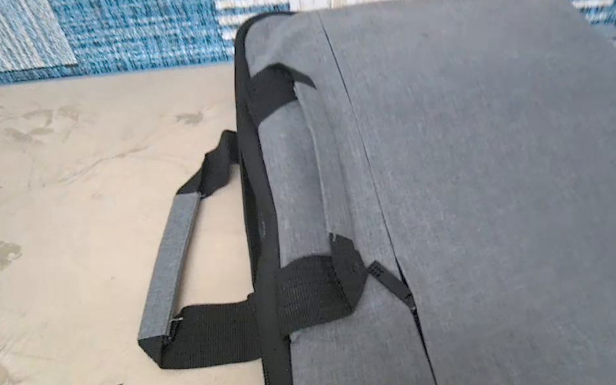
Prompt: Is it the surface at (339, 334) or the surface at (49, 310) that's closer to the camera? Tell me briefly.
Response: The surface at (339, 334) is in front.

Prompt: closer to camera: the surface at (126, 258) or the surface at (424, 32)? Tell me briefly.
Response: Should be the surface at (126, 258).

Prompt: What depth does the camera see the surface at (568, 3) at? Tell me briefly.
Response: It's roughly 39.7 centimetres from the lens.

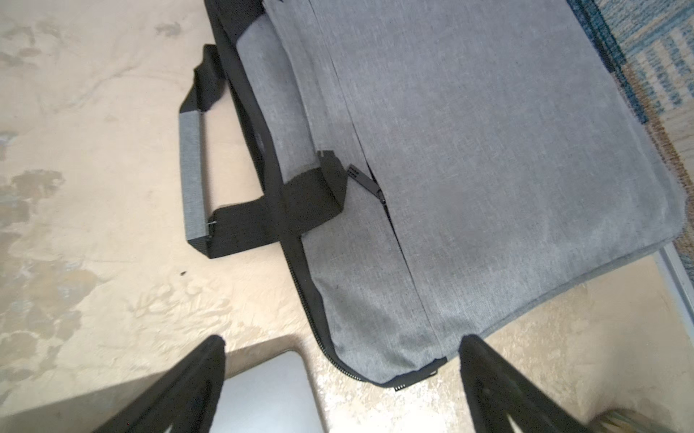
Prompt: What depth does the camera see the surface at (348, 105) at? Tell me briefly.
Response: It's roughly 19.0 centimetres from the lens.

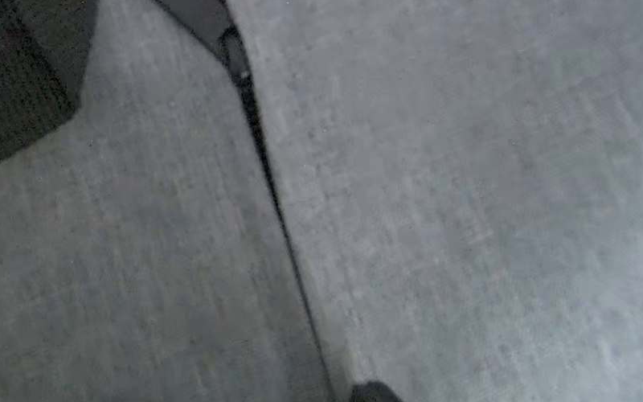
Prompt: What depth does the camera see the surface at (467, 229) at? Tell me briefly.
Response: It's roughly 12.4 centimetres from the lens.

